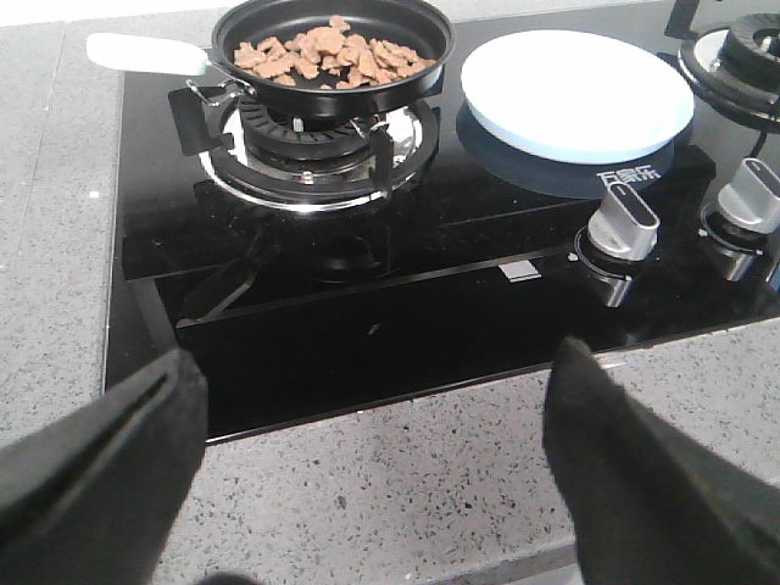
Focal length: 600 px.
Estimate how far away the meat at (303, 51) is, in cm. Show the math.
Real size ≈ 12.9 cm
Opposite edges: (234, 51), (416, 51)
Apparent size = 416 - 234 = 182 px
Distance from the camera = focal length × real size / apparent size = 600 × 12.9 / 182 = 42.5 cm
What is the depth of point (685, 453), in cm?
7.6
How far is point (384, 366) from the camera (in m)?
0.33
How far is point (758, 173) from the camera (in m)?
0.38
